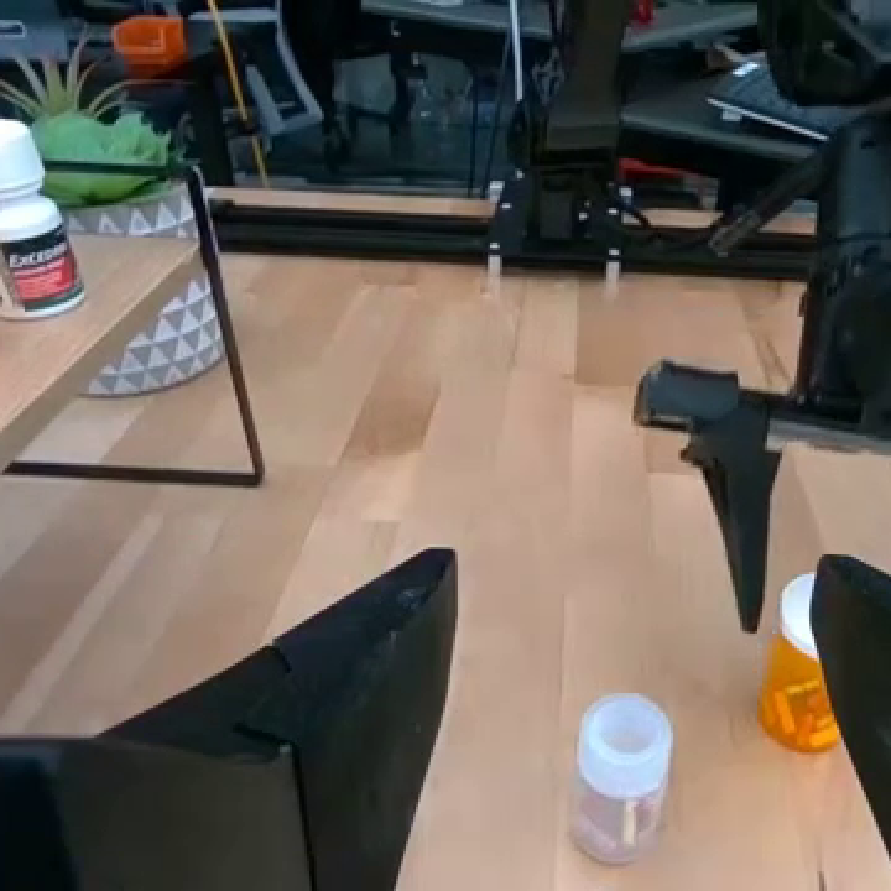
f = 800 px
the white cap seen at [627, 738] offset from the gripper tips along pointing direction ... 13.3 centimeters.
